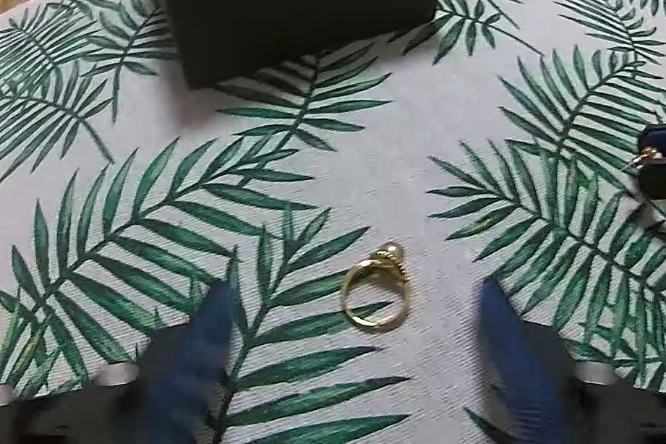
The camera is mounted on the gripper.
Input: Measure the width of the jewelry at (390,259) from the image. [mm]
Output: 21 mm
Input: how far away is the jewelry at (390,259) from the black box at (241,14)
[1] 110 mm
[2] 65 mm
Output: [1]
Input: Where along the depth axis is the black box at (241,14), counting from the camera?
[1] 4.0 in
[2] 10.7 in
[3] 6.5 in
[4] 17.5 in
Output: [3]
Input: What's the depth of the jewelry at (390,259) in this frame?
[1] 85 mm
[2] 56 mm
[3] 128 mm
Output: [3]
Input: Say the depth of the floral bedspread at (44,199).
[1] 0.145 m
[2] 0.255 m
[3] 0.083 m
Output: [1]
